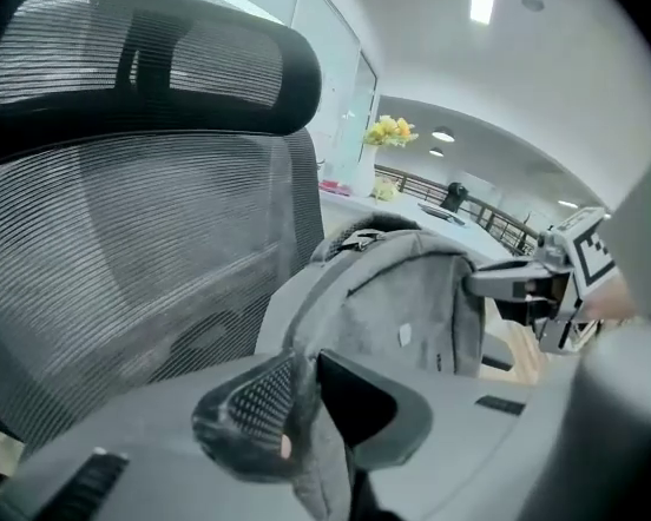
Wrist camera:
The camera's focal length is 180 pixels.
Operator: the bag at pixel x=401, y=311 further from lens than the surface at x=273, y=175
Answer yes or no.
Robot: no
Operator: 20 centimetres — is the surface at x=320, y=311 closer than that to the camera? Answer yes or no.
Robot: yes
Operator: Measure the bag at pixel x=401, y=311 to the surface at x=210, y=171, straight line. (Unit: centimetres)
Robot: 24.1 centimetres
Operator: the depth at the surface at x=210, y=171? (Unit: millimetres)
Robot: 157 millimetres
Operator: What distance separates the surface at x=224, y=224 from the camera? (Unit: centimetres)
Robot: 18.4 centimetres
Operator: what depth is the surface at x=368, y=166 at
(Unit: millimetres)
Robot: 649 millimetres
